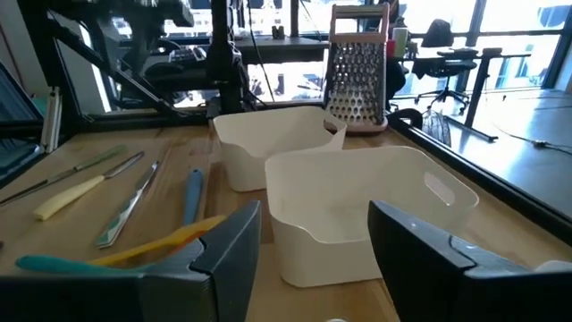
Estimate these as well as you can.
Lateral shift needed to align the end effector with the small knife near <108, 237>? Tell me briefly.
Answer: Approximately 8.7 in left.
Lateral shift needed to align the end effector with the blue handle near <195, 175>? Tell me briefly.
Answer: Approximately 6.4 in left.
From the tips of the fingers, how far forward along the approach axis is the small knife near <108, 237>? Tell me briefly.
Answer: 7.2 in more.
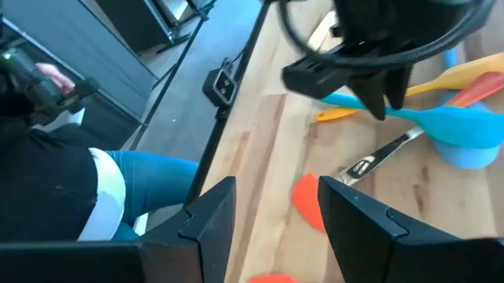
Lateral shift needed to align the end effector with the teal spatula near <468, 128>? Tell me briefly.
Answer: Approximately 7.1 in right.
Lateral shift needed to align the end effector with the yellow spatula near <459, 75>? Tell me briefly.
Answer: Approximately 8.1 in right.
From the tips of the fingers, how far forward along the approach axis is the yellow spatula near <459, 75>? Tell me briefly.
Answer: 7.2 in more.
